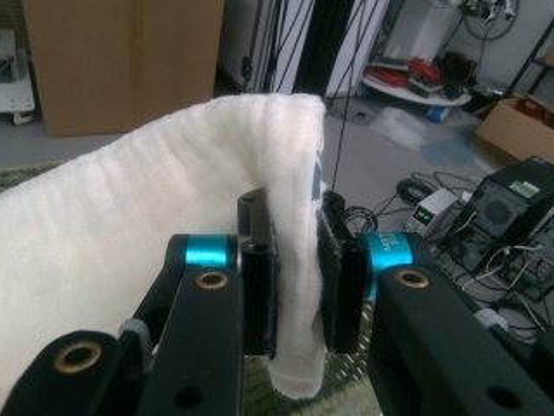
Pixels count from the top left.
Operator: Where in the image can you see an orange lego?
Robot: Not found.
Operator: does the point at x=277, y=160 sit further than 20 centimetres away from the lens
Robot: Nope.
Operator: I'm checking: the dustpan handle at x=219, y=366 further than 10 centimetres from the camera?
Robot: Not in this picture.
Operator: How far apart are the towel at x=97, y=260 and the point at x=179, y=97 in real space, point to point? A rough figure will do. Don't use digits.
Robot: One hundred seventy centimetres.
